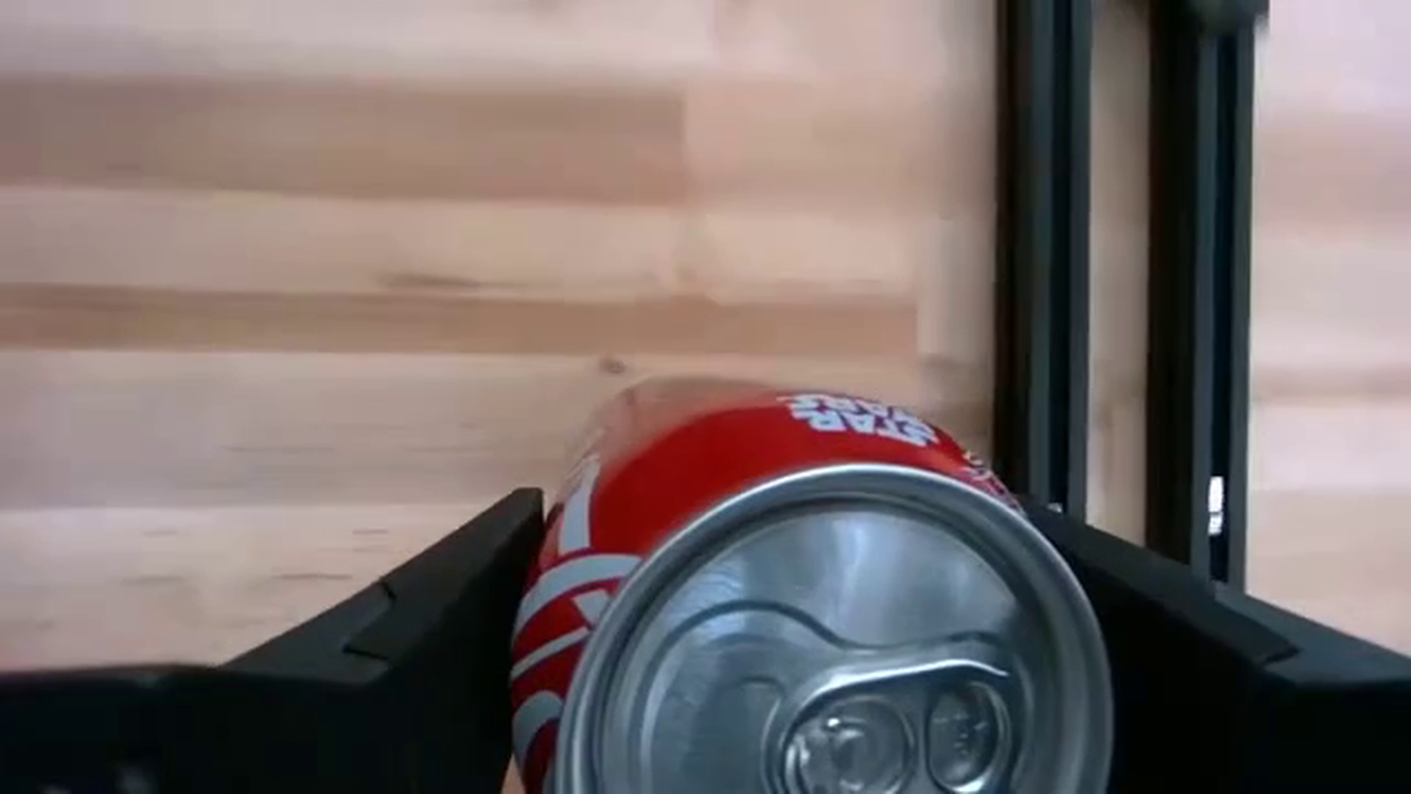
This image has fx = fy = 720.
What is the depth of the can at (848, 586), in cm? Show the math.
True size ≈ 5.9 cm
Edges: (528, 586), (1079, 586)
Size in pixels = 1079 − 528 = 551 px
Distance from the camera = focal length × true size / size in pixels = 720 × 5.9 / 551 = 7.7 cm
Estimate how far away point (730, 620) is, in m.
0.07
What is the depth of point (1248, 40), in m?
0.22
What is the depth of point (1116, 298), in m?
0.24
